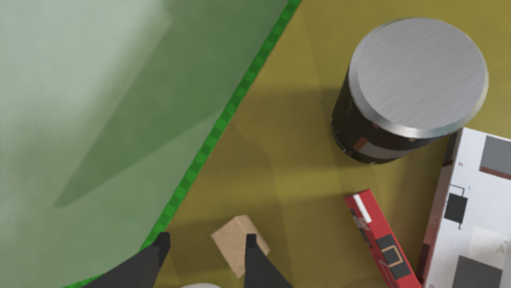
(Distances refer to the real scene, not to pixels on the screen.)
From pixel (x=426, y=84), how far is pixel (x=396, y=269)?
about 4.9 inches

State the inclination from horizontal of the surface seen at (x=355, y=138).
about 90 deg

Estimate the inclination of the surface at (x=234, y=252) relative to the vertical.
about 90 deg

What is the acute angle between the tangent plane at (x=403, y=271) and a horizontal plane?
about 0 deg

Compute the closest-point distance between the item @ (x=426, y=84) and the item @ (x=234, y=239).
about 4.1 inches

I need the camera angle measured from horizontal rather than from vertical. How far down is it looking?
about 75 deg

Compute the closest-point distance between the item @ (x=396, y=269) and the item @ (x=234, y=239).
about 3.0 inches

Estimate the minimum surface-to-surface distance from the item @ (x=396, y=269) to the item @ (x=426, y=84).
about 1.0 inches

